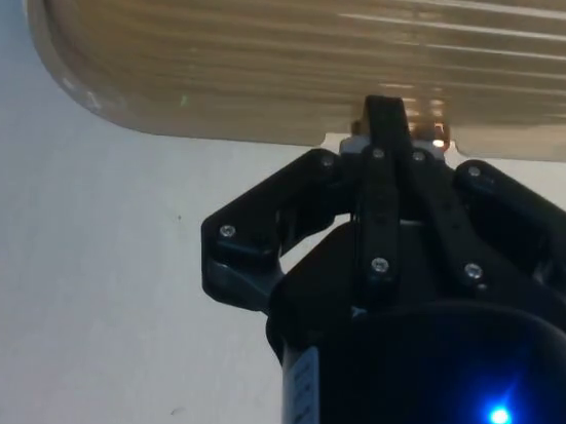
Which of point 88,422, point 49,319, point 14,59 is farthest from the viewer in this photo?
point 88,422

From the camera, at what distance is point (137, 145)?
1.631ft

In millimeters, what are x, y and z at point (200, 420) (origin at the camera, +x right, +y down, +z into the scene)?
(-83, 211, 632)

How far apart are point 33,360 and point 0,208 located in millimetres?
155

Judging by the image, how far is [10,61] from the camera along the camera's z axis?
1.509ft

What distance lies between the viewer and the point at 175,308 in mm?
569

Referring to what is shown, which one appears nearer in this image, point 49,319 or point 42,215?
point 42,215

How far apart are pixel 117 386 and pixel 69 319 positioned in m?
0.087

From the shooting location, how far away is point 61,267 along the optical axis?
0.538 m

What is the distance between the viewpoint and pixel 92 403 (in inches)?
23.93

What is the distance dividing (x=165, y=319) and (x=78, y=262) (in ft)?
0.310

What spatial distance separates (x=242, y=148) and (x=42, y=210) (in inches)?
6.72

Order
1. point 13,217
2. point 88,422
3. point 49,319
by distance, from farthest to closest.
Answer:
point 88,422, point 49,319, point 13,217

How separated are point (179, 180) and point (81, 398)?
0.815 ft

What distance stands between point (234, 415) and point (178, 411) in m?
0.057

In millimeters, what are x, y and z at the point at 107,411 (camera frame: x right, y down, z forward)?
(-171, 195, 614)

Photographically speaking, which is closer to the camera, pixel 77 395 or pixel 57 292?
pixel 57 292

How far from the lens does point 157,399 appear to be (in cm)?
61.4

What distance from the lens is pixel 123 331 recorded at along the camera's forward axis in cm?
57.4

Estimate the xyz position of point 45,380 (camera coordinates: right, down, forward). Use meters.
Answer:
(-0.222, 0.158, 0.589)

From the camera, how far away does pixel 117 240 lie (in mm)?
532

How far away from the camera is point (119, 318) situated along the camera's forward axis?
567 millimetres
